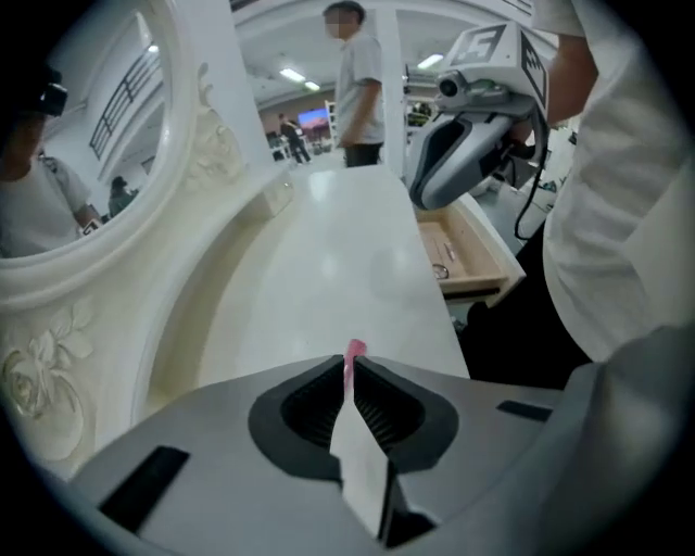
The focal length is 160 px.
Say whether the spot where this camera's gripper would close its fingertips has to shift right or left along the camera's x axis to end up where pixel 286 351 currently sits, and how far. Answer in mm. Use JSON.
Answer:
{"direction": "left", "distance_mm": 79}

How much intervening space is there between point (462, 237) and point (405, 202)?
19.9 cm

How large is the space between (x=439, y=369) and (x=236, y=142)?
0.609 metres

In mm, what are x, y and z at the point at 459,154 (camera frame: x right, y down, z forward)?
(80, -87, 89)

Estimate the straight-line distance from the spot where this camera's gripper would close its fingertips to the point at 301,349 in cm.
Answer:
8.9

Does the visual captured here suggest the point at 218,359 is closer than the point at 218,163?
Yes

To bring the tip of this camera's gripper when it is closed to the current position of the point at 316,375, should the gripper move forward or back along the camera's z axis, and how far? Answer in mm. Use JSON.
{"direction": "back", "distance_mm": 32}

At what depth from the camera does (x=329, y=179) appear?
0.469 m

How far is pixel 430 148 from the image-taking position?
113mm

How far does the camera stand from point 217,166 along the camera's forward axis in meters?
0.270

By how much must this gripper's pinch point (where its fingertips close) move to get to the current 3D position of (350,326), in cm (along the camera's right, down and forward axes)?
(-0.7, 0.5, 6.8)

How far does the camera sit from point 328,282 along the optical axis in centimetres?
21.9

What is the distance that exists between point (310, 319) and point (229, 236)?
11.56 inches

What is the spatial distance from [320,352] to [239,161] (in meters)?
0.498

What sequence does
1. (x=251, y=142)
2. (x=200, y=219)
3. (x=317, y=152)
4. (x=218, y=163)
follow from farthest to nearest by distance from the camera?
(x=317, y=152) → (x=251, y=142) → (x=218, y=163) → (x=200, y=219)

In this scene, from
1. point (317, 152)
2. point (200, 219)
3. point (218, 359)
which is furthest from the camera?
point (317, 152)

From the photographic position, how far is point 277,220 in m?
0.346

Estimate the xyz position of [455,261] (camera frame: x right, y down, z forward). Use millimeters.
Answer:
(272, -34, 379)

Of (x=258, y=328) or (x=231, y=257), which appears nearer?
(x=258, y=328)

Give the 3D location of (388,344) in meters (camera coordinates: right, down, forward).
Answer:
(0.040, 0.073, 0.160)

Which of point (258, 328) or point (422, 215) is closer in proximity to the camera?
point (258, 328)

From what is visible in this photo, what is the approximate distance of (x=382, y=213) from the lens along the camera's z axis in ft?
1.008

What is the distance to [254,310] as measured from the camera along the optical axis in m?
0.206

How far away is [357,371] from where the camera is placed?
0.321ft

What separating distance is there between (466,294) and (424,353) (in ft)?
0.684

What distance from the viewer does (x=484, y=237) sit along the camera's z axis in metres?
0.298

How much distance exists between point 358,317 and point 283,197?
35.5 cm
